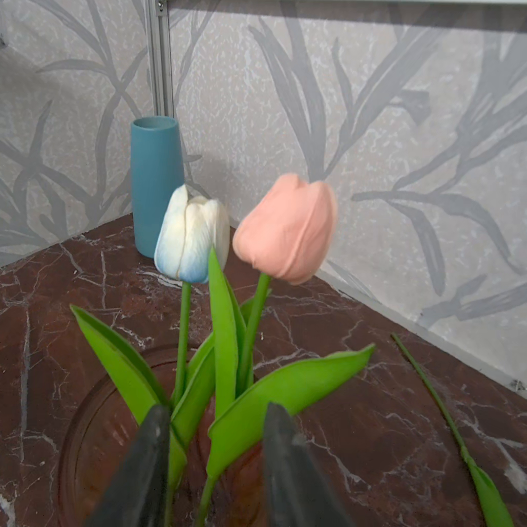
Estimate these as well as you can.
Approach-axis distance from fingertips to the white tulip at [196, 220], please. A rough figure will do. Answer: 8 cm
distance left right from fingers to the white tulip at [196, 220]? A rough figure will do. Answer: left by 1 cm
The thin green tulip stem at [250, 325] within 6 cm of the fingers' ends? Write 1 for yes and 0 for no. Answer: 0
